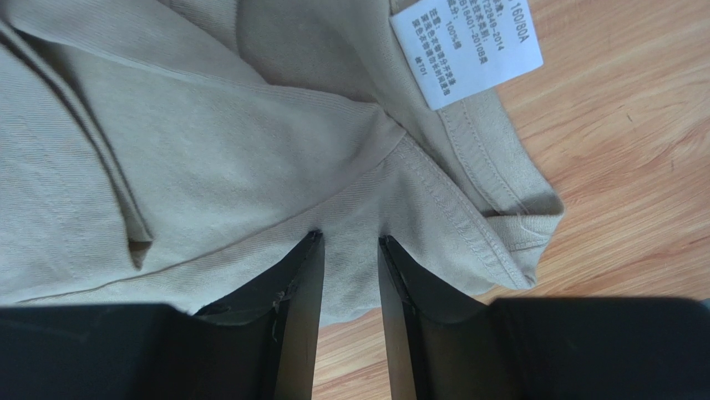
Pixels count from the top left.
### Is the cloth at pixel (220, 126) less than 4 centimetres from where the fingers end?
No.

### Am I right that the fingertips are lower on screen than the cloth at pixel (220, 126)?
Yes.

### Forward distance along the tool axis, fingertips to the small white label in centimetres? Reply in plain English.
For the fingertips to be even with the small white label, the arm must advance 3.3 centimetres.

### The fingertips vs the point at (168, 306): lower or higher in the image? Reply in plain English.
In the image, the fingertips appear higher than the point at (168, 306).

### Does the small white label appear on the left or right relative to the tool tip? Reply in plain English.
The side of the gripper that the small white label is on is the right.

